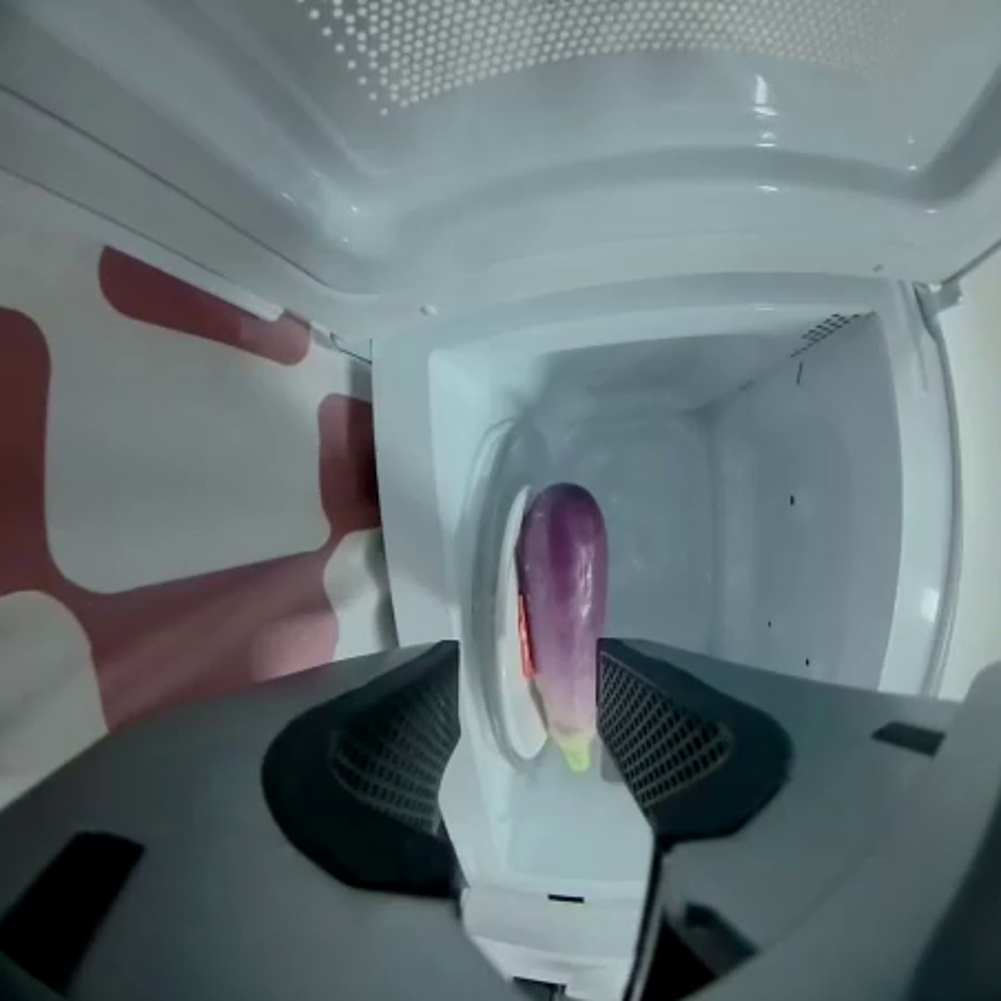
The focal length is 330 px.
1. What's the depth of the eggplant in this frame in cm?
14.9
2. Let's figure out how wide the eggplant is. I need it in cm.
3.8
